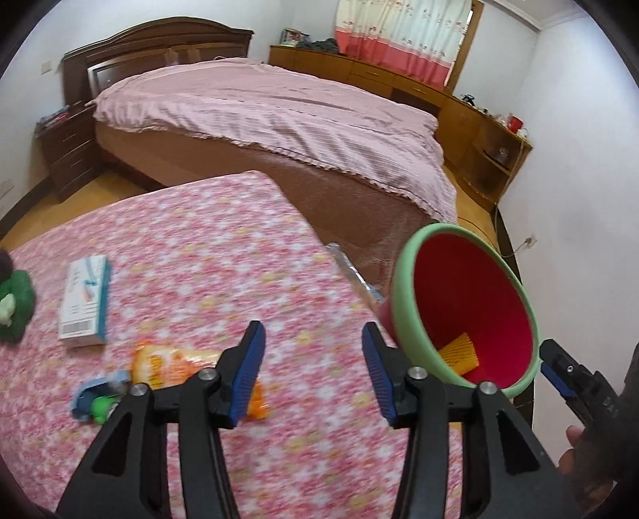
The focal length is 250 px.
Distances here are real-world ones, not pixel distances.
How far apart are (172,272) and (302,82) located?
5.823ft

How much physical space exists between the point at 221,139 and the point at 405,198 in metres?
0.583

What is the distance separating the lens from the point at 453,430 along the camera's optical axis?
0.515ft

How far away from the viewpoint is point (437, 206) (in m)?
0.597

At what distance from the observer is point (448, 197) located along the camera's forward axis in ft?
2.032

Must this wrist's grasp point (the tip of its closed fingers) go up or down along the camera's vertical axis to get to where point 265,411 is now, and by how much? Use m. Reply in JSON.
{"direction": "down", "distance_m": 0.068}

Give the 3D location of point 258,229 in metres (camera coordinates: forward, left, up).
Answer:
(0.266, 0.064, 0.039)

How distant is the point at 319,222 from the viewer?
71.6 cm

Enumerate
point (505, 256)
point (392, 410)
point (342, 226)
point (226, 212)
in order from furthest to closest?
point (505, 256) → point (342, 226) → point (226, 212) → point (392, 410)

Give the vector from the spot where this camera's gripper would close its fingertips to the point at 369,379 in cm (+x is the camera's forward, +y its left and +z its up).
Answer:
(4.8, -4.2, -5.8)

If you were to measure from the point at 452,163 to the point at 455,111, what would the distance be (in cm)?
60.7

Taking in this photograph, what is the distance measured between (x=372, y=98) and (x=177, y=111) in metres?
1.271

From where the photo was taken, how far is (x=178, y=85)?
97.5 centimetres

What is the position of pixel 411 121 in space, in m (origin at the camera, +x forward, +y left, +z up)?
(1.086, -0.511, 0.765)

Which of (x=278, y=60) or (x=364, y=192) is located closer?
(x=364, y=192)

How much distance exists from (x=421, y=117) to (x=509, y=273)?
1.471 m

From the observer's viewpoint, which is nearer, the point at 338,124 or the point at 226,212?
the point at 226,212

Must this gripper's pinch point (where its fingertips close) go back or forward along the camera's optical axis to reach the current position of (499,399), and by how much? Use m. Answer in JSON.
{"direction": "back", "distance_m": 0.074}

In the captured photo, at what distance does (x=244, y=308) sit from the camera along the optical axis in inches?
7.90

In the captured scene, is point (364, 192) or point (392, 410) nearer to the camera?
point (392, 410)

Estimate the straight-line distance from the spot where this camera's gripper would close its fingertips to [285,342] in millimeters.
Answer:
70

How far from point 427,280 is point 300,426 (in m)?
0.303

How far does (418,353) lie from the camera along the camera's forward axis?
0.204 m

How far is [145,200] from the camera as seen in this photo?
261 millimetres

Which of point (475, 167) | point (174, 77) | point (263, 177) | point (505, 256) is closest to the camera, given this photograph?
point (263, 177)

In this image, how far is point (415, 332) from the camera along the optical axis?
0.689 feet

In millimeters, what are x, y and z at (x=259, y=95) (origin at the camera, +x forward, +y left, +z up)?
(960, 276, 816)
